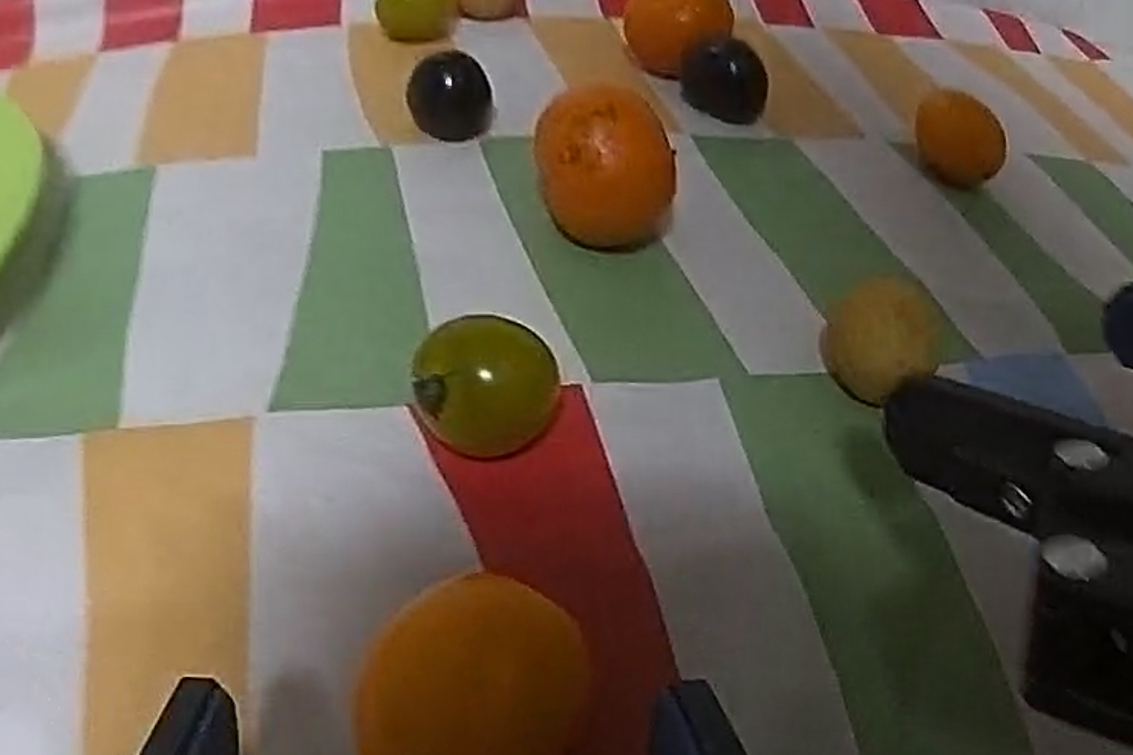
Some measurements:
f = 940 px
(1) Tell me how wide the green tomato seen at (481, 377) is. In inches, please.
Solution: Approx. 1.1 inches.
(2) which is nearer, the green tomato seen at (481, 377) or the orange seen at (472, 688)
Solution: The orange.
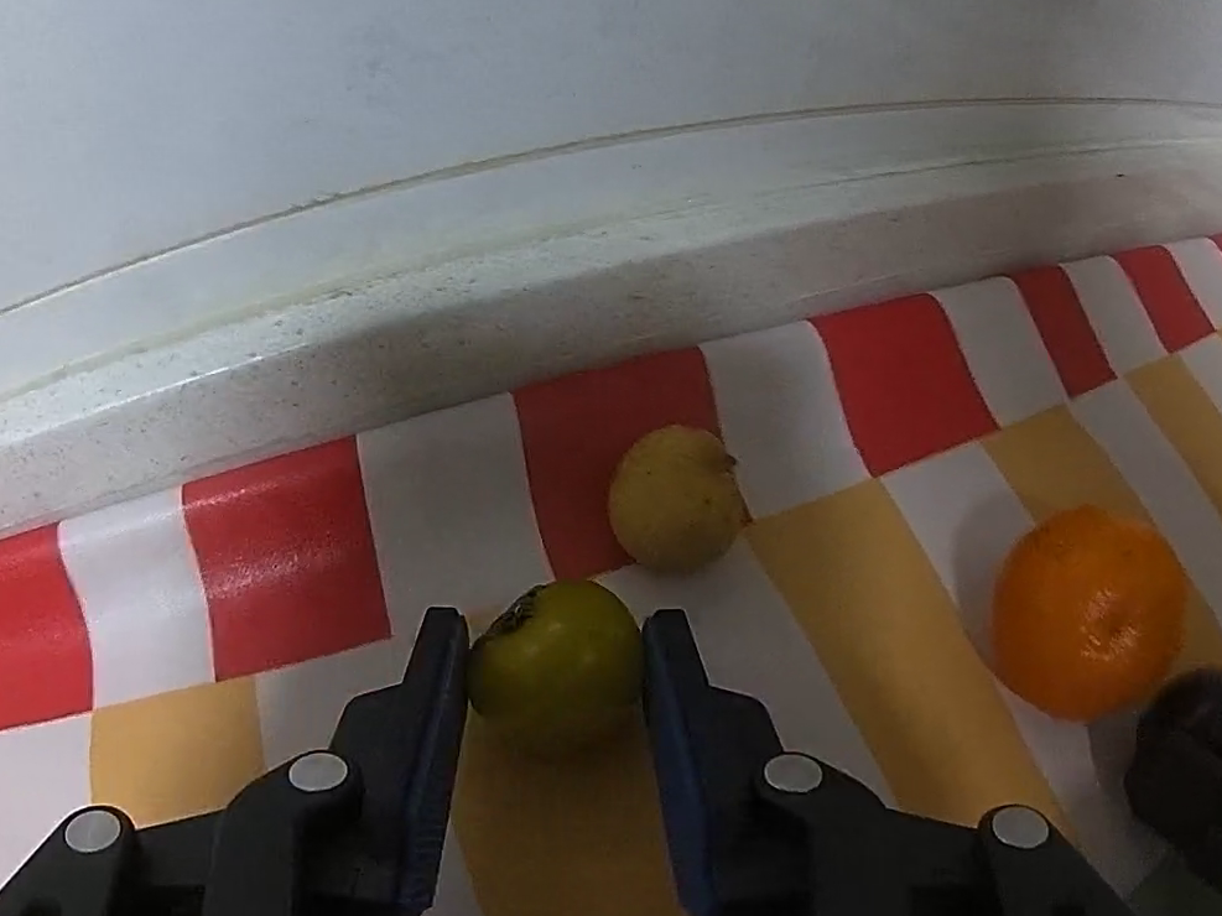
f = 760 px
(3) Tell me how wide the green fruit seen at (559, 672) is. In inches, please.
Solution: Approx. 1.1 inches.
(4) which is nearer, the green fruit seen at (559, 672) or the small yellow fruit seen at (675, 499)
Solution: The green fruit.
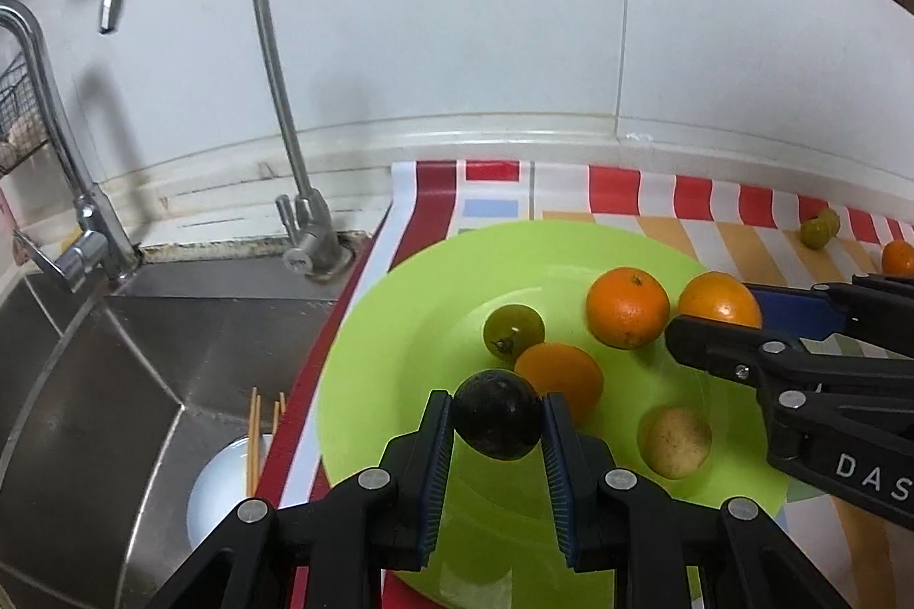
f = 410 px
(5) Tell me how wide the dark fruit seen at (495, 410) is. In inches, please.
Solution: Approx. 1.1 inches.
(6) which is nearer, the dark fruit seen at (495, 410) or the orange seen at (628, 308)
Solution: The dark fruit.
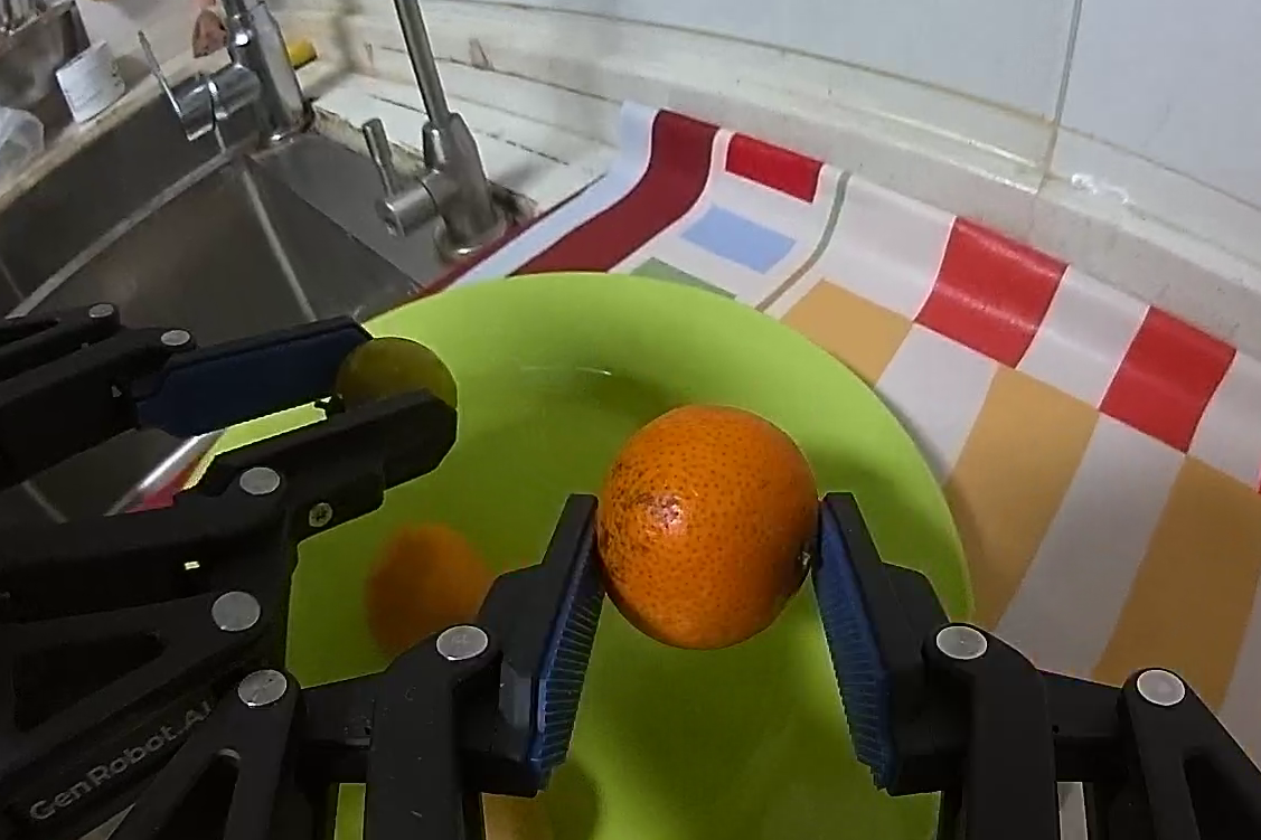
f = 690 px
(7) Tell me how wide the small orange fruit seen at (708, 499) is. In inches, please.
Solution: Approx. 1.3 inches.
